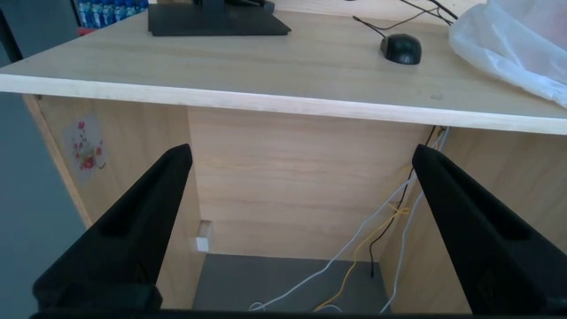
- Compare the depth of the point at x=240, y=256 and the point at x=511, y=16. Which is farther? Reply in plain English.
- Between the point at x=511, y=16 and the point at x=240, y=256, the one that lies farther from the camera is the point at x=240, y=256.
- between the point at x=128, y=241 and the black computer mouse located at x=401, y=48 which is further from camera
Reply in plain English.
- Between the point at x=128, y=241 and the black computer mouse located at x=401, y=48, the one lying at greater depth is the black computer mouse located at x=401, y=48.
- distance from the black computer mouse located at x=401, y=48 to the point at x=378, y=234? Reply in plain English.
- The distance from the black computer mouse located at x=401, y=48 to the point at x=378, y=234 is 0.793 meters.
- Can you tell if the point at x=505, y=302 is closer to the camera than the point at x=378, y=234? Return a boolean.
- True
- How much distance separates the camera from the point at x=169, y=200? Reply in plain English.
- The point at x=169, y=200 lies at roughly 0.105 meters from the camera.
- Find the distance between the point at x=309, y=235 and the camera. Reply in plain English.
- The image puts the point at x=309, y=235 at a depth of 1.069 meters.
